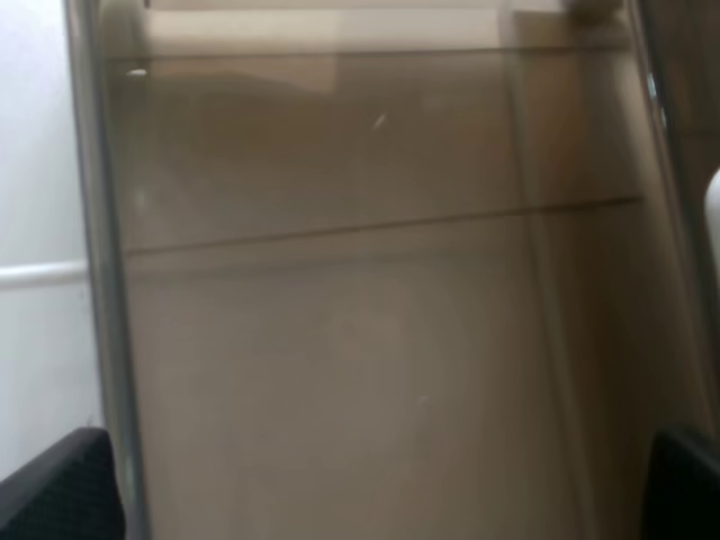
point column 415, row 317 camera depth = 25.9 centimetres
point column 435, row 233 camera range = 26.5 centimetres
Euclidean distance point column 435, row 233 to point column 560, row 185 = 5.9 centimetres
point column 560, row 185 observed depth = 28.2 centimetres
